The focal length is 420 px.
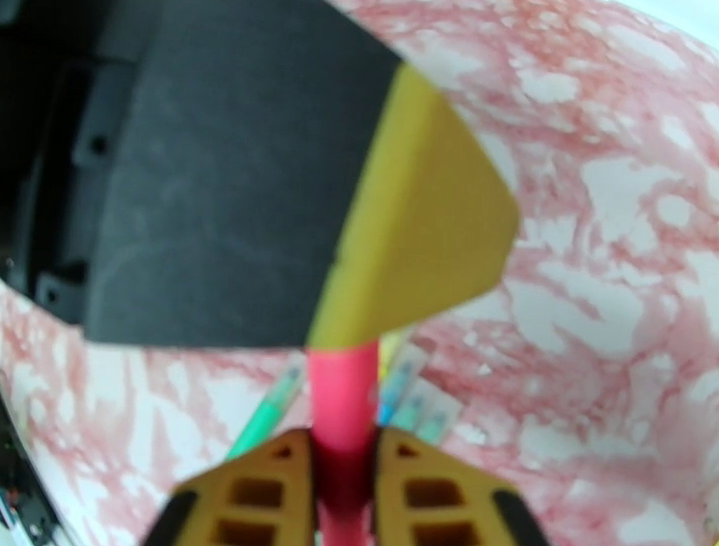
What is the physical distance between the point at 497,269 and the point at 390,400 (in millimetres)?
162

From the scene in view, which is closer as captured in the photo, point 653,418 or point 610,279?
point 653,418

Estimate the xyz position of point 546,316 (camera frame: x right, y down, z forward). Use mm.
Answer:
(106, 26, 218)

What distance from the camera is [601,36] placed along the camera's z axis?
0.275 meters

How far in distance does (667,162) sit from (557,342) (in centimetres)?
15.9

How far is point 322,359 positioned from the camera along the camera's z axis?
7.7cm

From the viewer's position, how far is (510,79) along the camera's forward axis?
0.282 m

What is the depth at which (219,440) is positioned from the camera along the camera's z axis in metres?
0.239

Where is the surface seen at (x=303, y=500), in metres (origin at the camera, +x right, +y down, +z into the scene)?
(-0.009, 0.039, 0.063)

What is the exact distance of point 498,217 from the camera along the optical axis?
0.060 m

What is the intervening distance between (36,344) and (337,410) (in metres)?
0.407

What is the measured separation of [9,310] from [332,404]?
49.4 cm

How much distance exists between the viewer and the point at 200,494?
62 millimetres

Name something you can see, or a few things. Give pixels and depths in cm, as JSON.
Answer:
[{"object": "red pen", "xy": [345, 388], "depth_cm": 7.7}]

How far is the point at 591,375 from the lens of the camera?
19.8 cm

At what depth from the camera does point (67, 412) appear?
0.279 meters

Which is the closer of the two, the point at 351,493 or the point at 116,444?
the point at 351,493

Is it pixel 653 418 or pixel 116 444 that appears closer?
pixel 653 418
